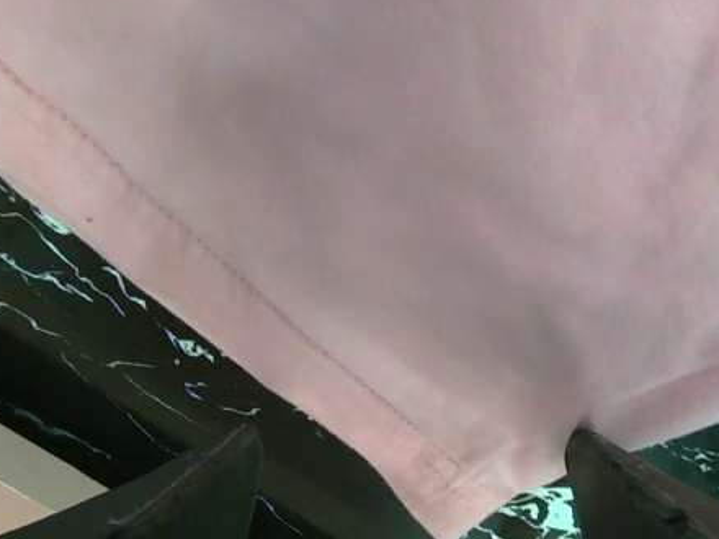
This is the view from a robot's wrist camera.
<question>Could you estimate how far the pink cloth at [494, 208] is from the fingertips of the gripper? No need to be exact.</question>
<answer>6 cm</answer>
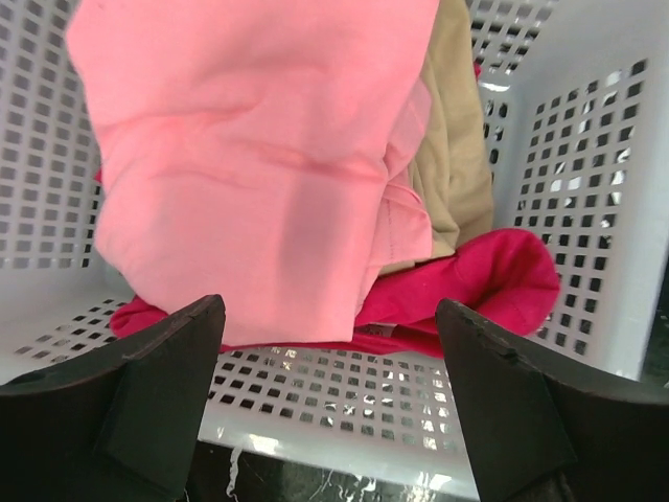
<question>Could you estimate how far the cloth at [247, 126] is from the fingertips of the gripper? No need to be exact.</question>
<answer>12 cm</answer>
